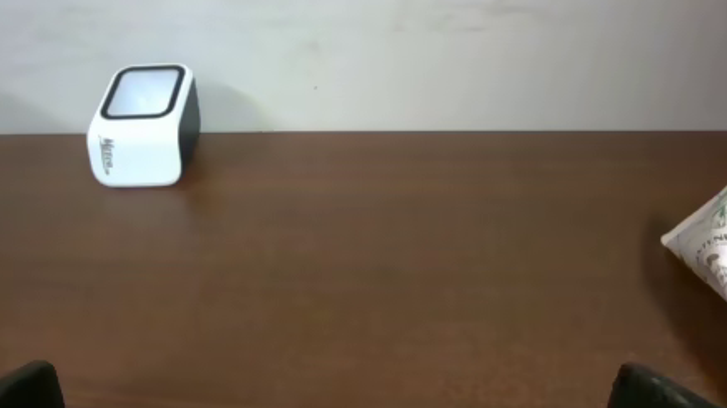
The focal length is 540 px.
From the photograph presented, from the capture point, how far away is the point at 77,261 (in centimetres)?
41.2

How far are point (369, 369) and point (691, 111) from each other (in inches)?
19.29

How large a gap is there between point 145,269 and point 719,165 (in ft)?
1.739

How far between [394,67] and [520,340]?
1.153 feet

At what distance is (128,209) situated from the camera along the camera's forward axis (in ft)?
1.572

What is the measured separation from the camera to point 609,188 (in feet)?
1.635

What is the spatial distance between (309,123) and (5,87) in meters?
0.372

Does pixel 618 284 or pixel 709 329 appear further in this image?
pixel 618 284

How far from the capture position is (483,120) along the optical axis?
0.618 m

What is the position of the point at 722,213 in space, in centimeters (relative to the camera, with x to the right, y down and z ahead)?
(23.3, 0.6, 36.4)

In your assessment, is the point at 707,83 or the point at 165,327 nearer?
the point at 165,327

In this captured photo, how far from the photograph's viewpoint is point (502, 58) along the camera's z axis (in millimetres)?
582

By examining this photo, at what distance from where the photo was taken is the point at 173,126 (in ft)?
1.642

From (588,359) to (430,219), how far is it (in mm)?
171

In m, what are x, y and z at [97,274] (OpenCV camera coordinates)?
(-0.203, 0.054, 0.397)

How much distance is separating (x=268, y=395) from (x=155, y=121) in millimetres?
309

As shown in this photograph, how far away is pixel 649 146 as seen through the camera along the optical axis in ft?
1.881

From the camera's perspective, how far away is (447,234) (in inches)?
17.24

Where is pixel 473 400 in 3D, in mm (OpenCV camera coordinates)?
(60, 108, 300)

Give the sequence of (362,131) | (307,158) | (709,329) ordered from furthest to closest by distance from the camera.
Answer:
(362,131) → (307,158) → (709,329)

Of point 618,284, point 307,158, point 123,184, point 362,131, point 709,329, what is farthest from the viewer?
point 362,131

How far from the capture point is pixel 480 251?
1.376ft

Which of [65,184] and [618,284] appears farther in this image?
[65,184]
